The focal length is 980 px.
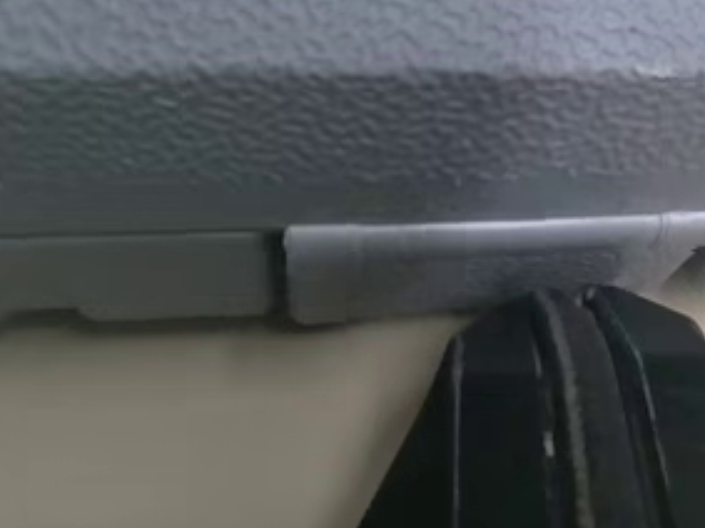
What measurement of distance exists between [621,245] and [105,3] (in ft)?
0.148

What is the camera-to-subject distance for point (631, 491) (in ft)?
0.204

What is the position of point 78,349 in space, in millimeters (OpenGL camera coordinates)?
(-25, -8, -98)

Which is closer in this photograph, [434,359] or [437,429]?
[437,429]

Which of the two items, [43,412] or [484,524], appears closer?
[484,524]

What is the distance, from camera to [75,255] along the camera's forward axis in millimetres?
78

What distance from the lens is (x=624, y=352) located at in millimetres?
76

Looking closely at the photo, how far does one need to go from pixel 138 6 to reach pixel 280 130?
0.038ft

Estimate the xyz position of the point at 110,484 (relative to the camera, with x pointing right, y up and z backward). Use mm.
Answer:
(-21, -19, -92)

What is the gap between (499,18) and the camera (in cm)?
6.3

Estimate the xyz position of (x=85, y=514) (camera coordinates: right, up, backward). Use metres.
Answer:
(-0.023, -0.022, -0.091)

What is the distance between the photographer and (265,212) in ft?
0.241

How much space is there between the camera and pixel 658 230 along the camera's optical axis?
3.13 inches

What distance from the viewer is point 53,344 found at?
9.8 cm

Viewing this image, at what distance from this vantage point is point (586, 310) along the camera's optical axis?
0.083 m

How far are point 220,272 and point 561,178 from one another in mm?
29

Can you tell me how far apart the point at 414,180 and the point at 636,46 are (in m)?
0.018

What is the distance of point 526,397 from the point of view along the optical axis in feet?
0.240

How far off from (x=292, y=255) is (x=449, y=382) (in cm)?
1.6
